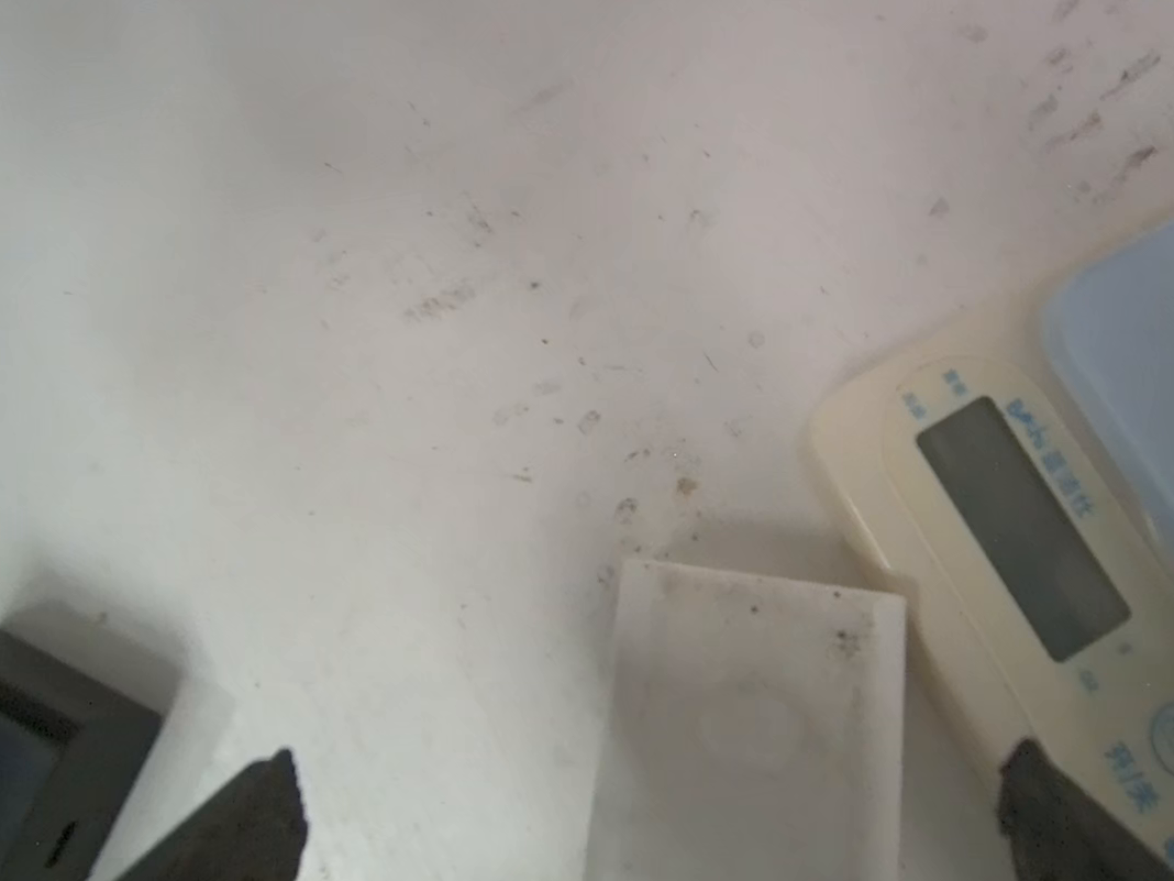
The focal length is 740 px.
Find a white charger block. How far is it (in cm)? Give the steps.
Position in the image: (753, 741)
Edges: (604, 744), (900, 780)
Apparent span = √((900 - 604)² + (780 - 744)²) = 298 px
True span ≈ 5.3 cm
Depth = focal length · true span / apparent span = 740 · 5.3 / 298 = 13.2 cm
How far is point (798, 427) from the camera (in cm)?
17.6
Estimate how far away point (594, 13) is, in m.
0.21
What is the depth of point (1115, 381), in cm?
14.1
